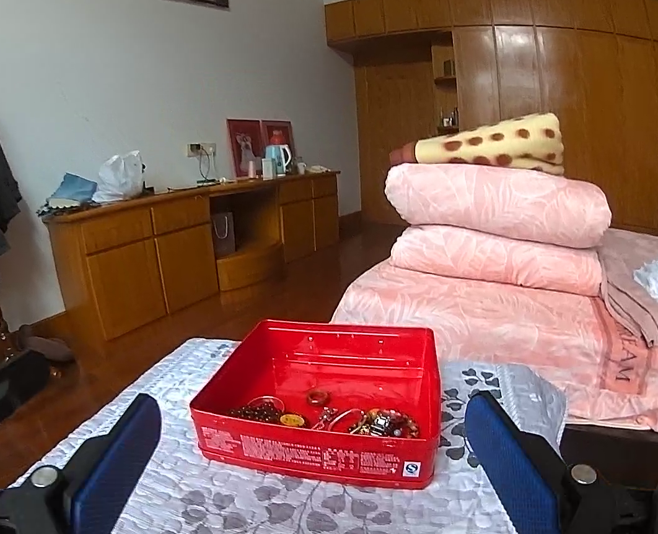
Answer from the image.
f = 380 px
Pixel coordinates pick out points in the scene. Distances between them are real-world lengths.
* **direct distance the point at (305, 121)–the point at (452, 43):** 1686 millimetres
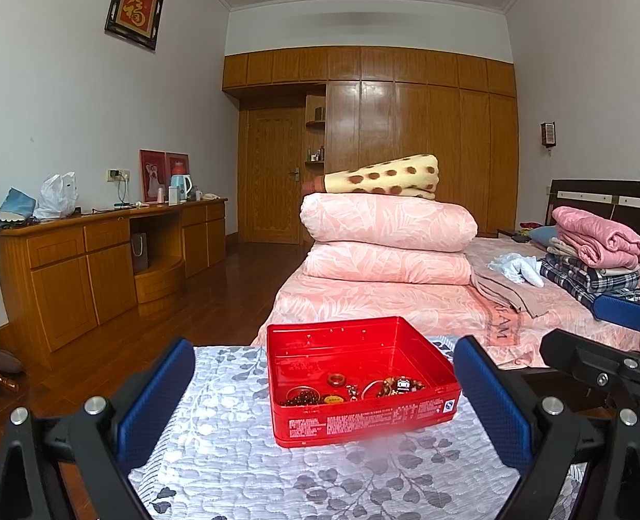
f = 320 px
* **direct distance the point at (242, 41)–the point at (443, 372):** 4396 millimetres
